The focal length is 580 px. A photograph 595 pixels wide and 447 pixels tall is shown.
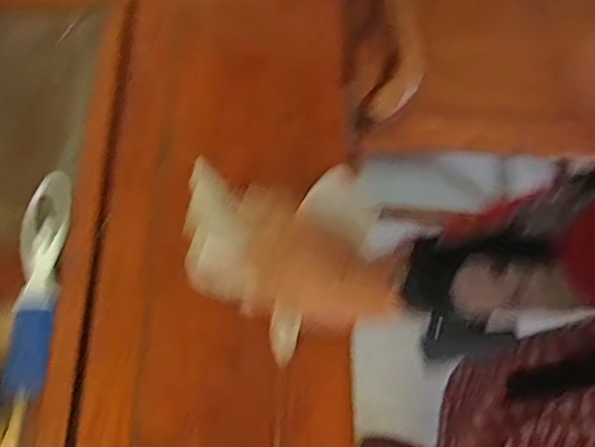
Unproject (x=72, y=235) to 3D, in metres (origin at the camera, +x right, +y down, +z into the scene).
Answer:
(-0.227, 0.011, 0.556)

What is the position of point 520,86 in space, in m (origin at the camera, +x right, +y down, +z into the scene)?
(0.373, -0.231, 1.069)

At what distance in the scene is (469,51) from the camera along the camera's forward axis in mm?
1065

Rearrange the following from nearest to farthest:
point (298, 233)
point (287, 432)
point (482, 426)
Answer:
point (287, 432), point (298, 233), point (482, 426)

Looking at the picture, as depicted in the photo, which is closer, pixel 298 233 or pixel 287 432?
pixel 287 432

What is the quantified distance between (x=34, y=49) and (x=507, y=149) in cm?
76.5

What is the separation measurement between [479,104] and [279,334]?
2.272 ft

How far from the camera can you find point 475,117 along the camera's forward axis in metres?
1.04

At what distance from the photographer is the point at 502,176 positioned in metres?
1.35

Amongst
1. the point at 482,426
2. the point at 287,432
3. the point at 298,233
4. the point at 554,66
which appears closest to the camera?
the point at 287,432

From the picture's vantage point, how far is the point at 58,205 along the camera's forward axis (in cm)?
56.8

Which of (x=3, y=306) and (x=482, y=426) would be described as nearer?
(x=3, y=306)

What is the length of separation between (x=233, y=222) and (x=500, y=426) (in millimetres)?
343

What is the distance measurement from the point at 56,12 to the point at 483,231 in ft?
1.80

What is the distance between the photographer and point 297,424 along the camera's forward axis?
0.49 metres

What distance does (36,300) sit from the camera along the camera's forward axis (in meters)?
0.51

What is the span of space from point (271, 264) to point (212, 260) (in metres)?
0.05

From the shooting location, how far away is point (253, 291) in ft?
1.70

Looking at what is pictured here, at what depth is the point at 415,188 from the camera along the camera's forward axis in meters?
1.36

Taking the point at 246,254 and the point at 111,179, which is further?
the point at 111,179

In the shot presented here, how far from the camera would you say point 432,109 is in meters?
1.00

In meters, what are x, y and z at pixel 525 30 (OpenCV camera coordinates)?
(0.387, -0.333, 1.092)

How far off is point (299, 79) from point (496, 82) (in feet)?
1.78
